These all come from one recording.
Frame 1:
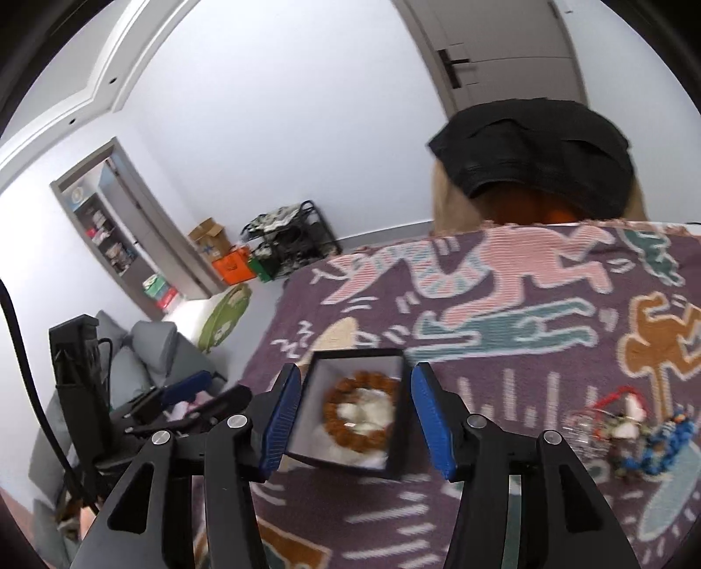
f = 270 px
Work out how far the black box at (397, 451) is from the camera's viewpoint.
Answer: Roughly 0.20 m.
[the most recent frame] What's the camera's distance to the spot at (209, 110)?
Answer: Roughly 1.35 m.
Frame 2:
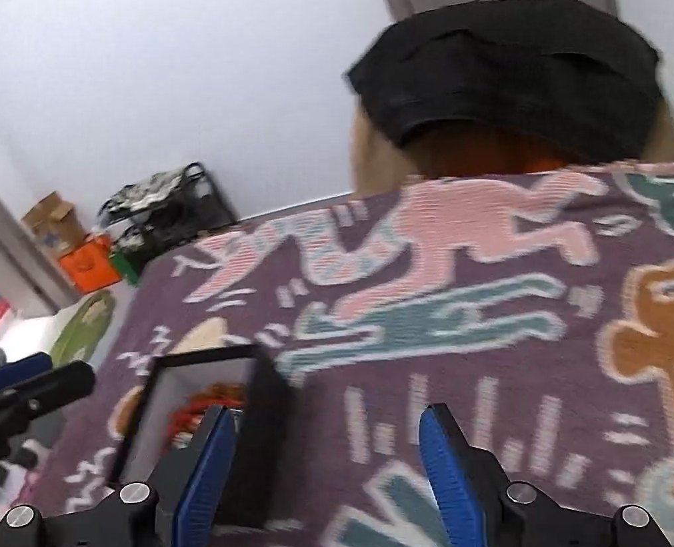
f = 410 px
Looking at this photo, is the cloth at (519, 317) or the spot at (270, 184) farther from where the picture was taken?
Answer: The spot at (270, 184).
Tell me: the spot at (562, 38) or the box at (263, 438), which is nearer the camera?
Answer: The box at (263, 438).
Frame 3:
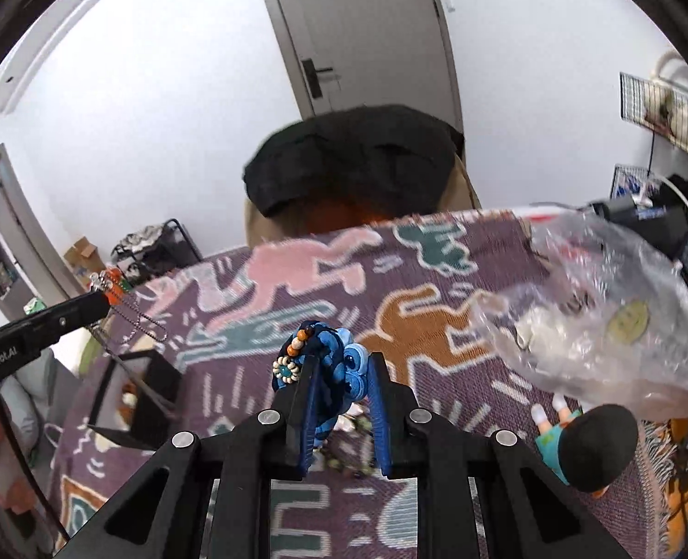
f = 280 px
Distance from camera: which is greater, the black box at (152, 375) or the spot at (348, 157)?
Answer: The spot at (348, 157).
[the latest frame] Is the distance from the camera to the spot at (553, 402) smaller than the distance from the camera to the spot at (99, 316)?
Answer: No.
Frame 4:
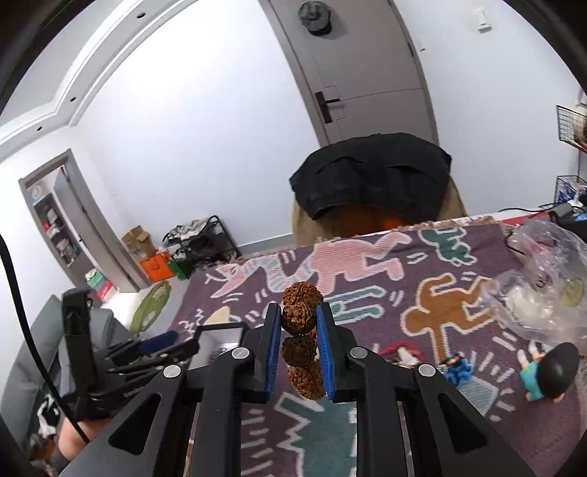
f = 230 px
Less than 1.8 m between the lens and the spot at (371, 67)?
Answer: Yes.
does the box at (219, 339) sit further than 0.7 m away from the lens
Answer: No.
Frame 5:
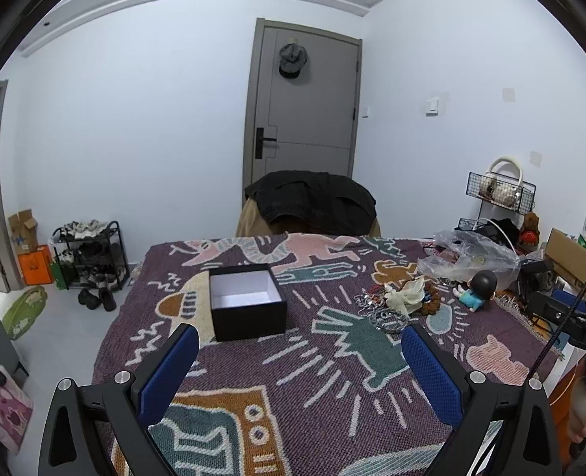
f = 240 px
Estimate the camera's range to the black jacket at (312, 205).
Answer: Roughly 0.86 m.
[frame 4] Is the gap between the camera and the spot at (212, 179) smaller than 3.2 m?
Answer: Yes.
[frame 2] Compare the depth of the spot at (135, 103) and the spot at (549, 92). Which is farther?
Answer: The spot at (135, 103).
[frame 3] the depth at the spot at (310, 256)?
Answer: Roughly 0.42 m.
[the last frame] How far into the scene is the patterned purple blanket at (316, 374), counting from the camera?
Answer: Roughly 0.27 m.
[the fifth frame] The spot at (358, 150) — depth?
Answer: Roughly 1.83 m.
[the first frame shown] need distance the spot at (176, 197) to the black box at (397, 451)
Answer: Roughly 2.74 m.
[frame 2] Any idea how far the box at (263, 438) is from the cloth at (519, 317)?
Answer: Roughly 0.20 m.
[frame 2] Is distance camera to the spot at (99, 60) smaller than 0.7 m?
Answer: No.
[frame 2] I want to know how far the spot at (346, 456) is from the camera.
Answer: Roughly 0.25 m.
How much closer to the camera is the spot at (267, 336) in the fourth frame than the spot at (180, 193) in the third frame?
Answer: 1.49 m.
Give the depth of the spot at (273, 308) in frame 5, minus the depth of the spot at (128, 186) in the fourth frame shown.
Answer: -1.48 m.
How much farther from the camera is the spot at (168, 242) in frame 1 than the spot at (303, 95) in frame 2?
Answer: 0.66 m.
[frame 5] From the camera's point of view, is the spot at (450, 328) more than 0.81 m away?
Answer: No.
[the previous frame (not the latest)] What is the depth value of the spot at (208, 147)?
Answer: Roughly 1.54 m.
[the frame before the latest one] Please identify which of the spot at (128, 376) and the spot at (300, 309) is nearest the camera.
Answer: The spot at (300, 309).
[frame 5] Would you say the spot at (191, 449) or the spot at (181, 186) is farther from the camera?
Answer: The spot at (181, 186).
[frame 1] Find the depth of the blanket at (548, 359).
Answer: Roughly 0.22 m.
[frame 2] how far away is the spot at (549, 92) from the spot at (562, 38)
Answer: Roughly 0.09 m.
